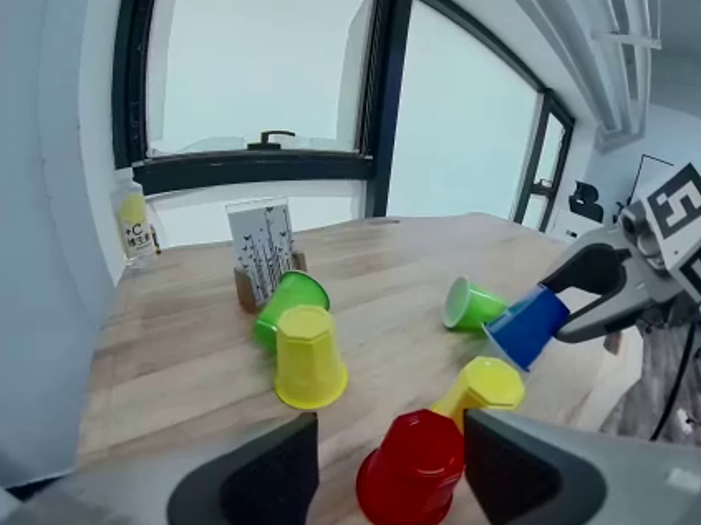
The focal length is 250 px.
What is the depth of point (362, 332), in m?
0.32
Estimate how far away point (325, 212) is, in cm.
100.8
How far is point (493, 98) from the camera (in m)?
1.28
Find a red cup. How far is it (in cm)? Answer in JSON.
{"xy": [405, 481], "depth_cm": 10.9}
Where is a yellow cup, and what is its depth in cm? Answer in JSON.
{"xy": [309, 375], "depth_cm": 20.2}
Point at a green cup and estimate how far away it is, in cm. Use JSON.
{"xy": [299, 290], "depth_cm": 27.6}
